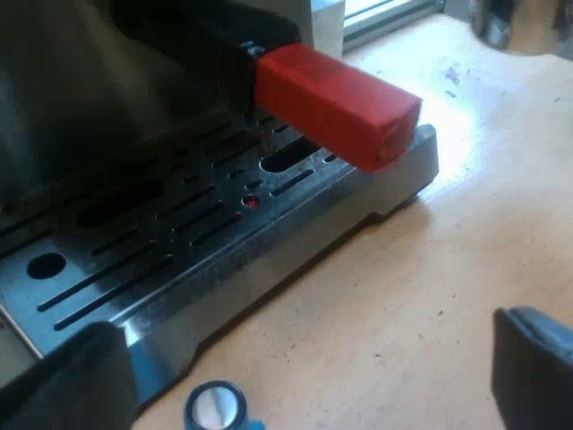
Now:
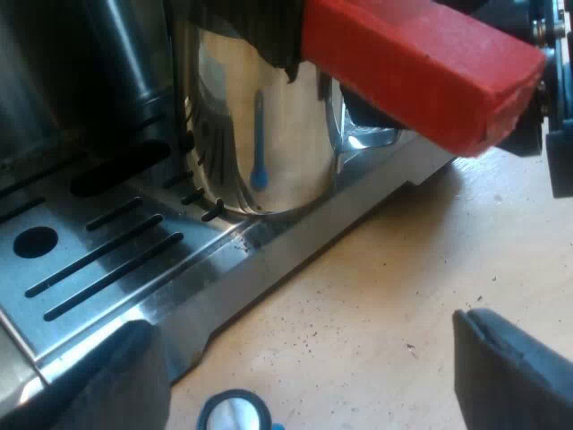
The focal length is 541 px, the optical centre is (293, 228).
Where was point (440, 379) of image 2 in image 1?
[404, 383]
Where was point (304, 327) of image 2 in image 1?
[283, 341]
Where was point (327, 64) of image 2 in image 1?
[275, 111]
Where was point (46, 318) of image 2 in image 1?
[55, 328]
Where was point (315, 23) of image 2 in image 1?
[262, 81]
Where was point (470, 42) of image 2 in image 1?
[367, 92]
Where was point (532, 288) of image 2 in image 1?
[487, 303]
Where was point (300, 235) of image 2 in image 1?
[277, 257]
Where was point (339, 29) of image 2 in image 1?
[279, 84]
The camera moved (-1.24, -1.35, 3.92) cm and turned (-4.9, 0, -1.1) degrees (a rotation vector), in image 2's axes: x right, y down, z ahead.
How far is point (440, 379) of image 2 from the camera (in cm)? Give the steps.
Same point in image 1: (404, 383)
Lens distortion: small
With the camera's turn undone = (404, 383) rotated by (4.9, 0, 1.1) degrees = (399, 336)
Disparity in y = 336 - 379 = -43 px
Pixels from centre = 336 - 228 = 108 px
Depth = (focal length * move down - pixels from centre * move ahead) / disparity = (541 * (-1.35) - 108 * 3.92) / (-43) = (-730.35 - 423.36) / (-43) = -1153.71 / (-43) = 26.8 cm
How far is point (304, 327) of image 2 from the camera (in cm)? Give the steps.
Same point in image 1: (283, 341)
Lens distortion: small
With the camera's turn undone = (283, 341) rotated by (4.9, 0, 1.1) degrees = (281, 293)
Disparity in y = 293 - 327 = -34 px
Pixels from centre = 293 - 228 = 65 px
Depth = (focal length * move down - pixels from centre * move ahead) / disparity = (541 * (-1.35) - 65 * 3.92) / (-34) = (-730.35 - 254.8) / (-34) = -985.15 / (-34) = 29.0 cm
